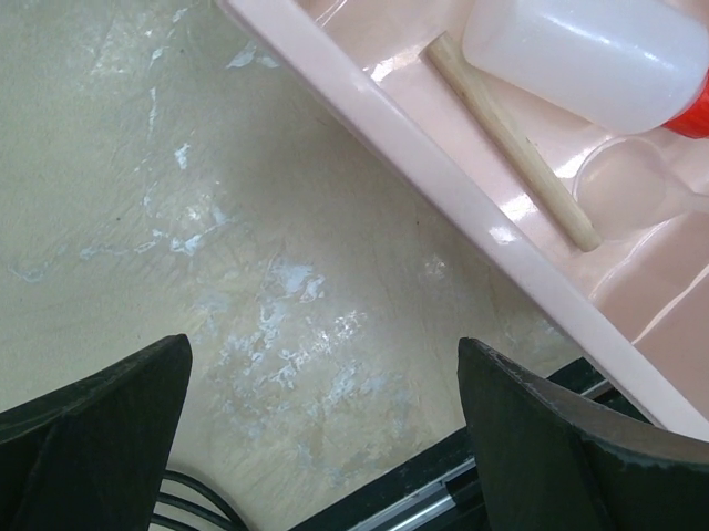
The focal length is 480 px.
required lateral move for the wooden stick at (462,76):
Right
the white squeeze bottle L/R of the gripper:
Right
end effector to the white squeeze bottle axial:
13.8 cm
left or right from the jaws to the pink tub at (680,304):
Right
